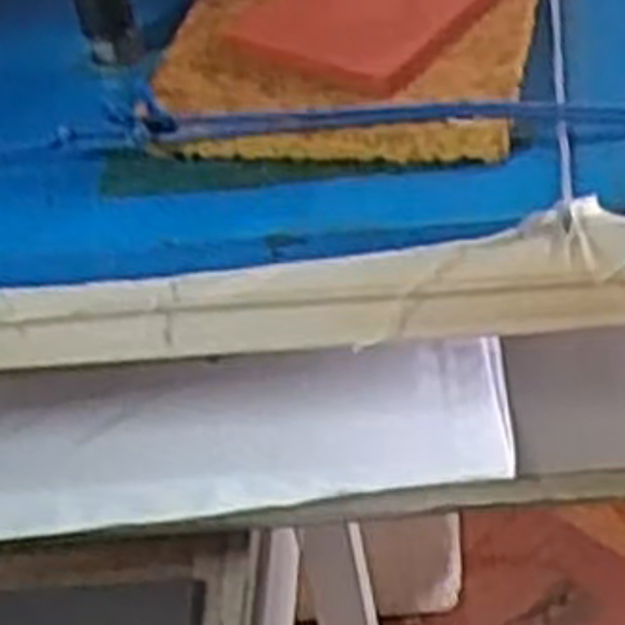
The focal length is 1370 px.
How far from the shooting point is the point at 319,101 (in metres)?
0.527

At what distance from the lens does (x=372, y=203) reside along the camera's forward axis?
49.0cm

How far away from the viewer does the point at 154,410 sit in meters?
0.613

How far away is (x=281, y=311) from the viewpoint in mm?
505

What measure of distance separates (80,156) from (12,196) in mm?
30

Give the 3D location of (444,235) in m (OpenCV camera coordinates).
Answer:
(0.046, -0.026, 0.477)

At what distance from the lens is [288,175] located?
20.19 inches

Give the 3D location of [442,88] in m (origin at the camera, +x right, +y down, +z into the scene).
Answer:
(0.049, -0.084, 0.519)

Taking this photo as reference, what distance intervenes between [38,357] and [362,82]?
0.160 meters

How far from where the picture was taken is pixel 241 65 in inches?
21.37

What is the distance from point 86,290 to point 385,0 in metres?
0.178

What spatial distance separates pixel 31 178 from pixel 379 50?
0.462 feet

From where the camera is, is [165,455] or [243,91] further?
[165,455]

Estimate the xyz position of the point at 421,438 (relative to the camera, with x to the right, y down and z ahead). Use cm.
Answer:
(4.6, 5.3, 57.9)

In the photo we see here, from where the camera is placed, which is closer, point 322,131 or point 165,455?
point 322,131

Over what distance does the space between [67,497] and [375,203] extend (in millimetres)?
205

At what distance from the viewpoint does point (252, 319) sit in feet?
1.670

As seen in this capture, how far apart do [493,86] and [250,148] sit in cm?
9.3

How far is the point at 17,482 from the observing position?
0.603 m

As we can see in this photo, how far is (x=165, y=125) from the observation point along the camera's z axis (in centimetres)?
51.9
